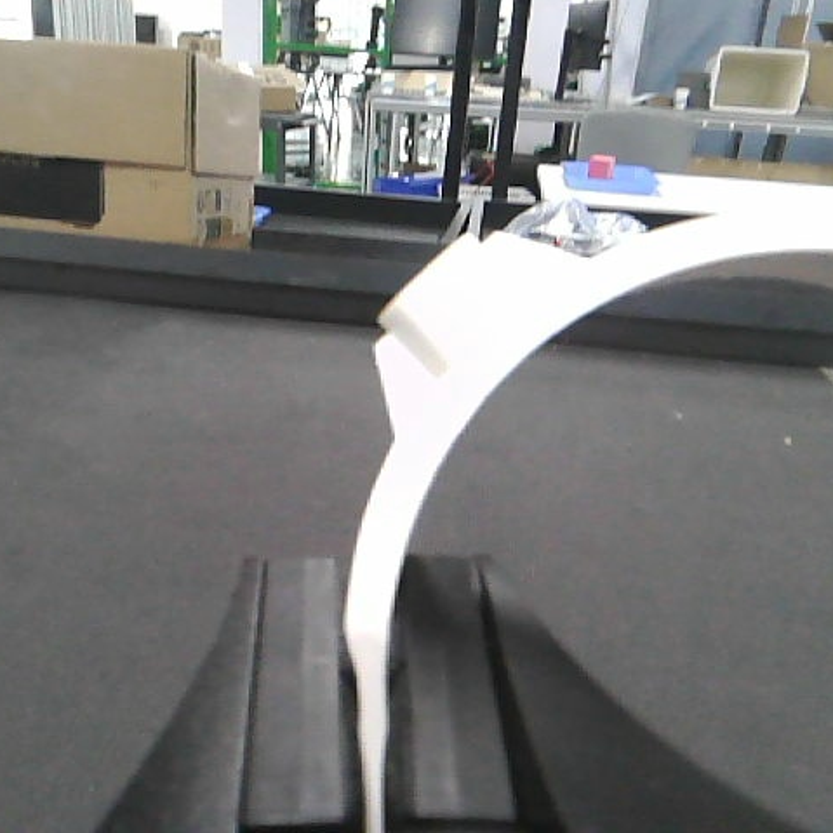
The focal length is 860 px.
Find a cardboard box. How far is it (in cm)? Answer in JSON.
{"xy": [120, 103], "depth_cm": 98.7}
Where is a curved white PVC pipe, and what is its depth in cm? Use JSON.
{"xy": [489, 301], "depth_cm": 12.8}
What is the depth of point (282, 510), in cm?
63.1
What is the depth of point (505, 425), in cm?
77.8
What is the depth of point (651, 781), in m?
0.073
